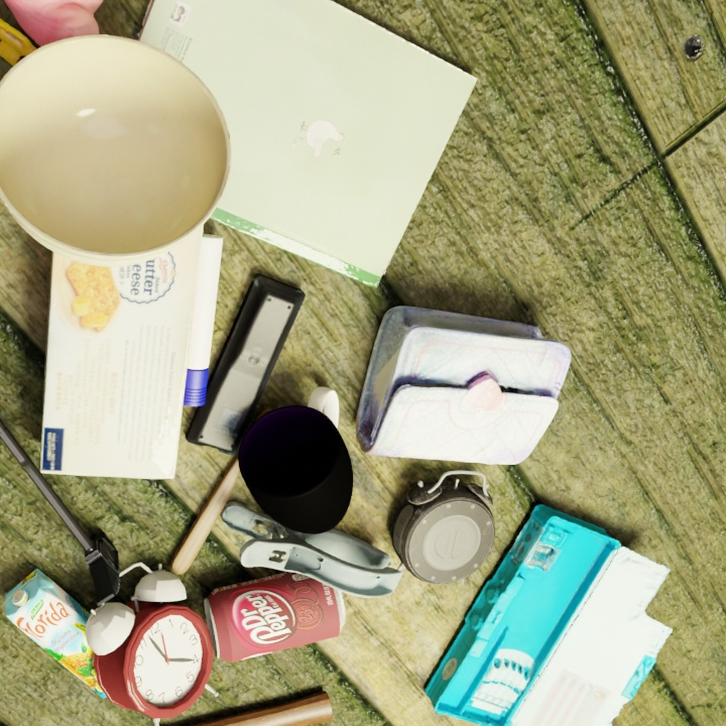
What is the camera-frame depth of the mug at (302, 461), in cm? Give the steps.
Opposite edges: (297, 405), (297, 532)
True size parallel to the image plane ≈ 10.4 cm
Size in the image = 532 − 405 = 127 px
Focal length ≈ 930 px
Distance = focal length × true size / size in the image = 930 × 10.4 / 127 = 76.2 cm
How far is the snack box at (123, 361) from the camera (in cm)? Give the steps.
Opposite edges: (189, 235), (173, 478)
True size parallel to the image plane ≈ 18.2 cm
Size in the image = √((189 − 173)² + (478 − 235)²) = 244 px
Distance = focal length × true size / size in the image = 930 × 18.2 / 244 = 69.4 cm
